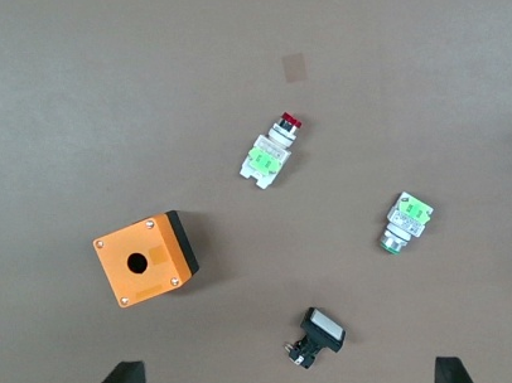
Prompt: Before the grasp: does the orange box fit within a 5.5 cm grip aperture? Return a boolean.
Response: False

